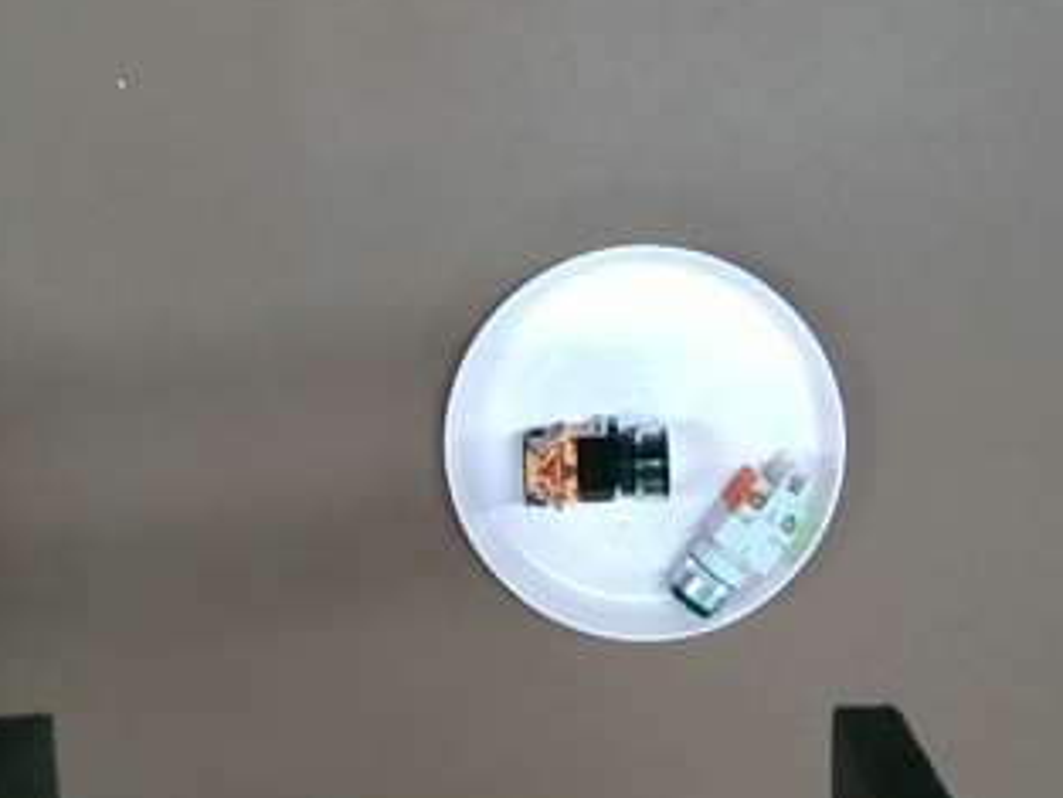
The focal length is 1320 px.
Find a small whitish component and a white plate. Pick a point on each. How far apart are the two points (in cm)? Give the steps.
Small whitish component: pixel (762, 514), depth ~ 59.2 cm
White plate: pixel (640, 334), depth ~ 61.9 cm
Difference in the image plane ~ 9.6 cm
Depth difference = 61.9 - 59.2 = 2.7 cm
Straight-line distance = sqrt(difference in the image plane**2 + depth difference**2) = sqrt(9.6**2 + 2.7**2) = 10.0 cm
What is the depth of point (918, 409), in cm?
61.9
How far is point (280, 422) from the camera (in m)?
0.629
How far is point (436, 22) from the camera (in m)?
0.618
